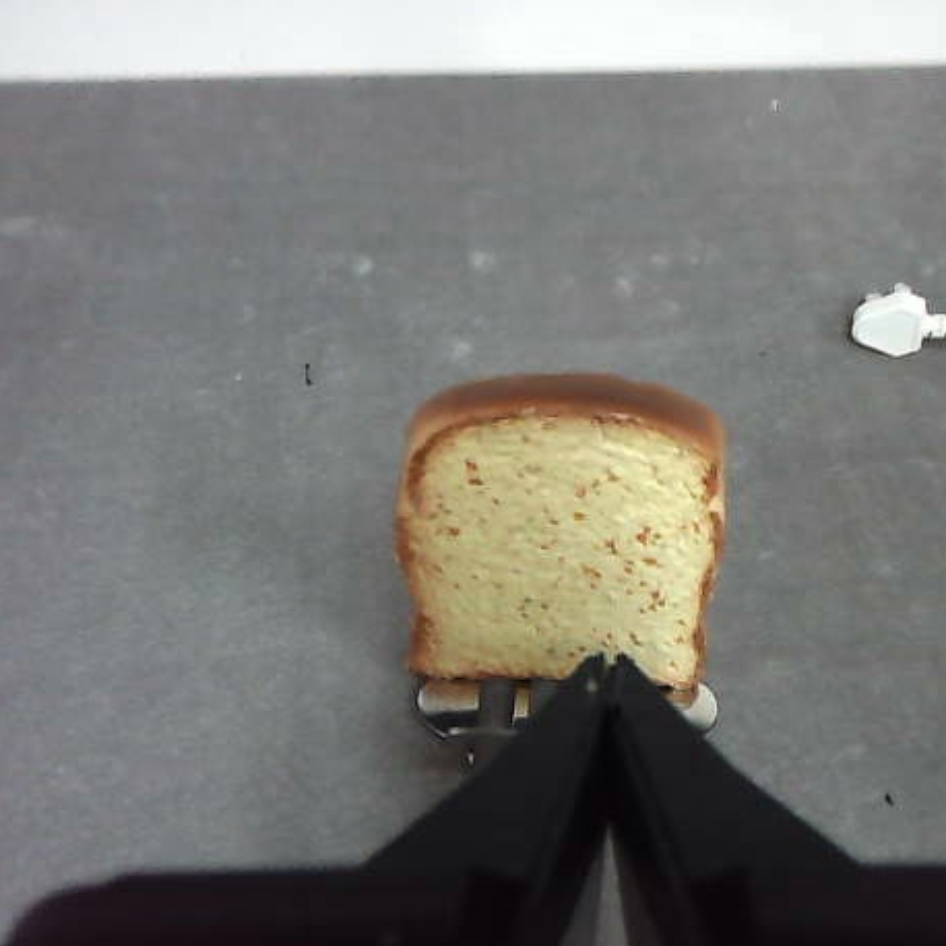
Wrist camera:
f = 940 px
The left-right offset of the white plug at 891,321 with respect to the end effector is 15 centimetres to the right.
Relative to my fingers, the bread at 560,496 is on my left.
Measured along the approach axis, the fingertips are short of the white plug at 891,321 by 38 centimetres.
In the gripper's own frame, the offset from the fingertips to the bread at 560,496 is 1 centimetre to the left, 3 centimetres down and 16 centimetres forward.
